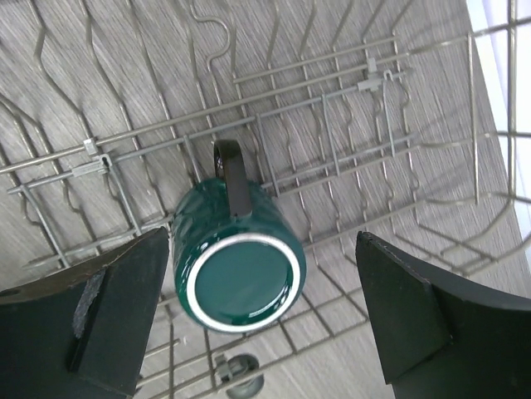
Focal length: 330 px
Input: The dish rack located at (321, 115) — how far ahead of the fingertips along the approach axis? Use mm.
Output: The dish rack located at (321, 115): 152 mm.
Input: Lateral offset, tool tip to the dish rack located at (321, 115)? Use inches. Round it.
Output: 2 in right, approximately.
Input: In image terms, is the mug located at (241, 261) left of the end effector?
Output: yes
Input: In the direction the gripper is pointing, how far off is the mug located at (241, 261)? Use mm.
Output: 13 mm along the approach axis.
